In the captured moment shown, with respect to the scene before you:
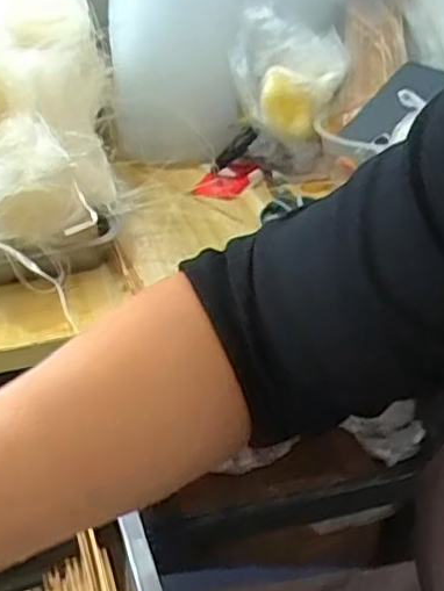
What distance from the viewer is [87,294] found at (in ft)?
2.367

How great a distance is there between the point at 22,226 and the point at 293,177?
384 mm

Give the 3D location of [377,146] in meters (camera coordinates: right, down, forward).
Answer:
(0.176, -0.169, 0.811)

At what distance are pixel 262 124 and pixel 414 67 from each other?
196 millimetres

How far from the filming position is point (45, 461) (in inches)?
12.19

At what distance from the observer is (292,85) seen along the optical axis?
0.876 m

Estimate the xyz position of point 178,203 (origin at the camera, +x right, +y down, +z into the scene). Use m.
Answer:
(-0.048, -0.100, 0.774)

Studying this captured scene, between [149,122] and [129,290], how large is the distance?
36.8 centimetres

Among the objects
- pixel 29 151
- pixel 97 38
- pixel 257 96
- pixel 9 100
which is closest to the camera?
pixel 29 151

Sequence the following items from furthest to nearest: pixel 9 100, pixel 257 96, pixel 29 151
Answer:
pixel 257 96
pixel 9 100
pixel 29 151

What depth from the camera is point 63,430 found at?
31.3 centimetres

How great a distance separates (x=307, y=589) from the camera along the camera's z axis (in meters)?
0.574

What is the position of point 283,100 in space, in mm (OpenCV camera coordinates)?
(76, -243, 888)

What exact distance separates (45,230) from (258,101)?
1.113 feet

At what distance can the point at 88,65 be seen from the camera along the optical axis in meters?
0.800

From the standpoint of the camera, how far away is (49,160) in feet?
2.087

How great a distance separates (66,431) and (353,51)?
725 millimetres

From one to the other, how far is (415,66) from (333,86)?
102 millimetres

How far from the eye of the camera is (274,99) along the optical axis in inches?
34.71

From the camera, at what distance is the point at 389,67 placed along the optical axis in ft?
2.965

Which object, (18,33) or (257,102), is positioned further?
(257,102)

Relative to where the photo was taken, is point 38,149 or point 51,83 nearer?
point 38,149

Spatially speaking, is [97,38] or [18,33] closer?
[18,33]
